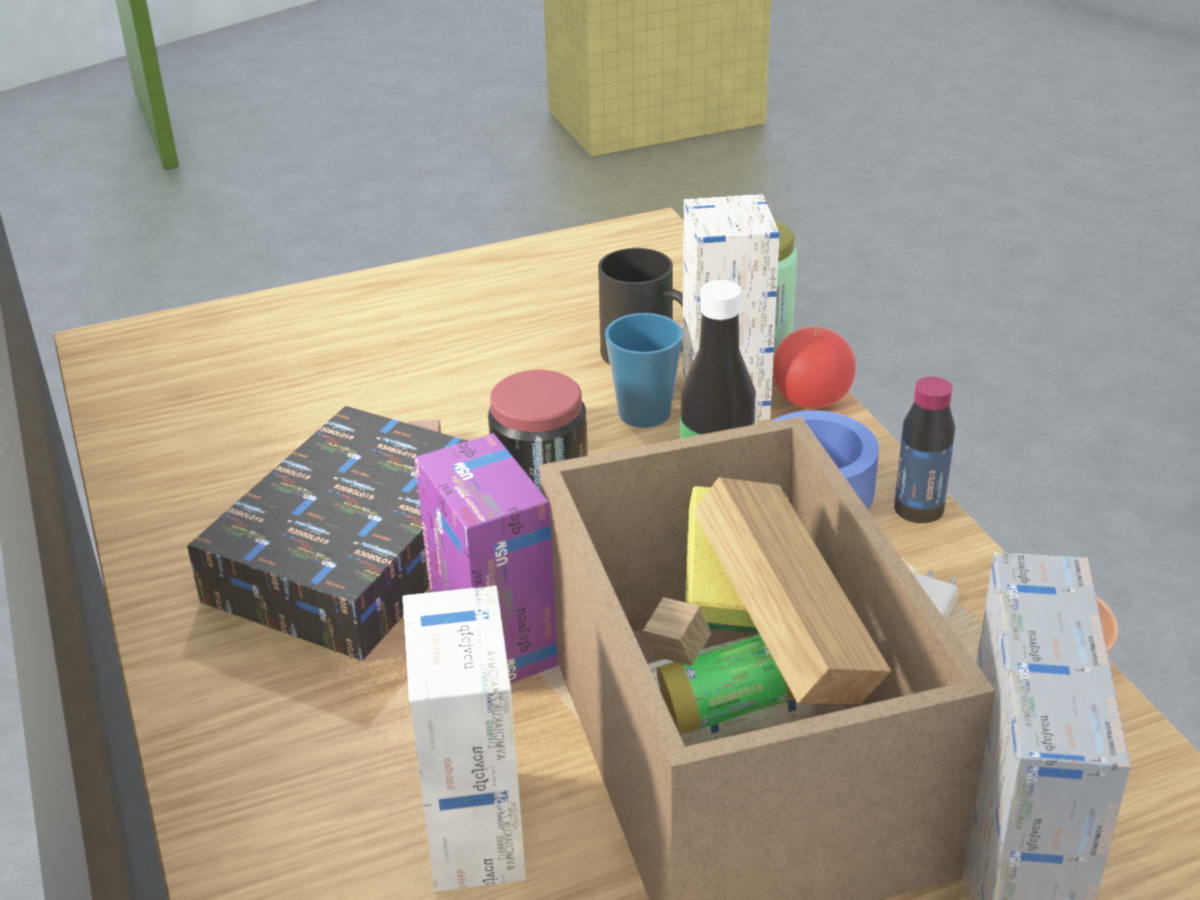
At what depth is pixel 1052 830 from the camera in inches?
33.50

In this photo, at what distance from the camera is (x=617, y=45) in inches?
132.74

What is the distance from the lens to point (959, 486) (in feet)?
8.102

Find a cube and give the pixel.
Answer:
(677, 631)

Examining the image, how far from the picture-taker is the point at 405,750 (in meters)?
1.107

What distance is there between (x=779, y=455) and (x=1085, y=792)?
38.1 centimetres

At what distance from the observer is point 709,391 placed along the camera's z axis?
119.9 cm

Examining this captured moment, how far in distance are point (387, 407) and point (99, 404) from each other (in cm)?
28.0

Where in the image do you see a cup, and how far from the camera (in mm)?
(644, 371), 1385 mm

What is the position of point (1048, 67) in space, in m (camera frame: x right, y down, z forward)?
(1.127, -0.961, 3.871)

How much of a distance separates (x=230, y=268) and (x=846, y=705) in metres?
2.265

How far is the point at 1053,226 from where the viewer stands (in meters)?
3.181

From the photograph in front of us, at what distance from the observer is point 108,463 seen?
4.605 ft

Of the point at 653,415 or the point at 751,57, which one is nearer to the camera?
the point at 653,415

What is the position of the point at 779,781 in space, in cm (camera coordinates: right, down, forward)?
(10.4, 19.3, 89.6)

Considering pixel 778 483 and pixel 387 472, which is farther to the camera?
pixel 387 472

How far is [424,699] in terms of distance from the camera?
905 millimetres

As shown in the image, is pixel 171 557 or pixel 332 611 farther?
pixel 171 557

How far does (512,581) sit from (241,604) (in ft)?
0.817
